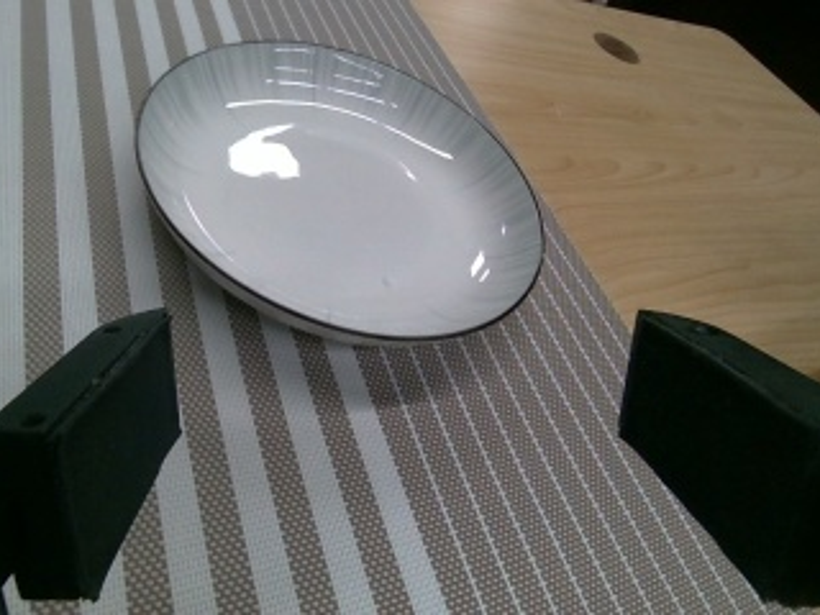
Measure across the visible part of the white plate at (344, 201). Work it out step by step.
Physical span: about 17.1 cm
Edge pixels: (146, 99), (527, 289)
Span in pixels = sqrt((527 - 146)^2 + (289 - 99)^2) = 426 px
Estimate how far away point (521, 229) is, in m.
0.256
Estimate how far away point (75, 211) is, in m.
0.215
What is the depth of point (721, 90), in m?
0.535
